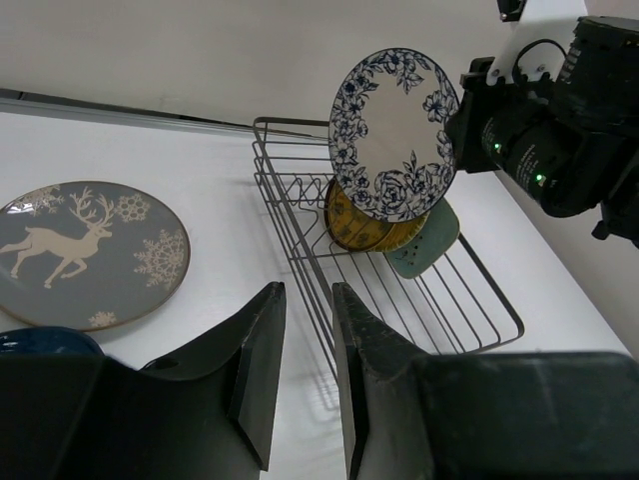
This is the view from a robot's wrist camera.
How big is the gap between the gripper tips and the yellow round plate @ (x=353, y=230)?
43.0 centimetres

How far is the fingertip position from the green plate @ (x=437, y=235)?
40.5 centimetres

